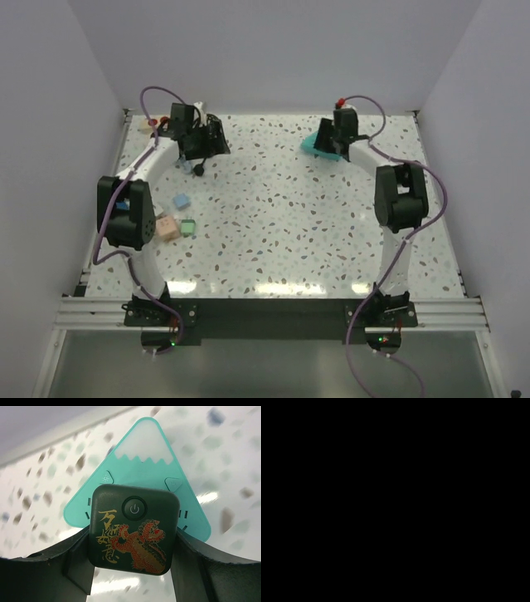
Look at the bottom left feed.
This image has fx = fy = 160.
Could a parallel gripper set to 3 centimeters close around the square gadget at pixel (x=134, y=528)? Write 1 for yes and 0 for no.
0
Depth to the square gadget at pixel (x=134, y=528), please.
~100 millimeters
